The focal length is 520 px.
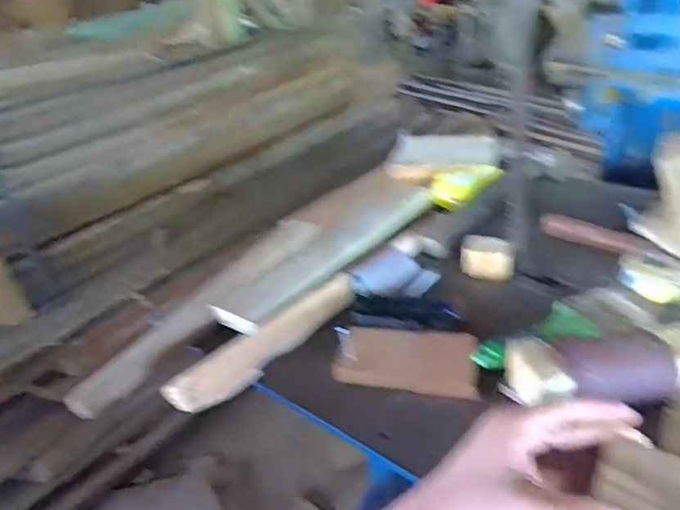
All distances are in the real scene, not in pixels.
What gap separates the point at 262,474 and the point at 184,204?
833 mm

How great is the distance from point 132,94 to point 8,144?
1.219 feet

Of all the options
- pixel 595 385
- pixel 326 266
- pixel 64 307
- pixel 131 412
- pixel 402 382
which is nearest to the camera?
pixel 595 385

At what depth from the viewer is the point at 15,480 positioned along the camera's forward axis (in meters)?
1.17

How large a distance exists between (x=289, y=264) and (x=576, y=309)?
1.084 feet

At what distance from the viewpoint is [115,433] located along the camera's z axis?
4.164ft

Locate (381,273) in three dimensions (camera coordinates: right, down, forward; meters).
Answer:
(0.052, 0.023, 0.645)

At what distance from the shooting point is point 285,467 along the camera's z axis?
134.9 centimetres

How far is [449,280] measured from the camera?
0.70m

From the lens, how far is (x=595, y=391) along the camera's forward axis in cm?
42.6

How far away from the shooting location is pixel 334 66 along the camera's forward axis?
2323 millimetres

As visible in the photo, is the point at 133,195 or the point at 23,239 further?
the point at 133,195

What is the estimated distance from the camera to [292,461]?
1.35m

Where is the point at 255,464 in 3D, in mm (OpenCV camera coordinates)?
(-220, 545, 1353)

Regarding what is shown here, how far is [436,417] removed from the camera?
567 mm

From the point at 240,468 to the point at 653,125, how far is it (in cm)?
121.1

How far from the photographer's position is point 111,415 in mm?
1266

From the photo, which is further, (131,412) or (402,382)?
(131,412)

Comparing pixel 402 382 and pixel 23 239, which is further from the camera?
pixel 23 239

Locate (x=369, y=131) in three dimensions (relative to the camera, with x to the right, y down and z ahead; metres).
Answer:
(0.128, -0.536, 2.253)

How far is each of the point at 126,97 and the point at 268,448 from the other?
43.40 inches

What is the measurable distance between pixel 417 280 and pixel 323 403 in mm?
188

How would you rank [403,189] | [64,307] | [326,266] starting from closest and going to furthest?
[326,266] → [403,189] → [64,307]
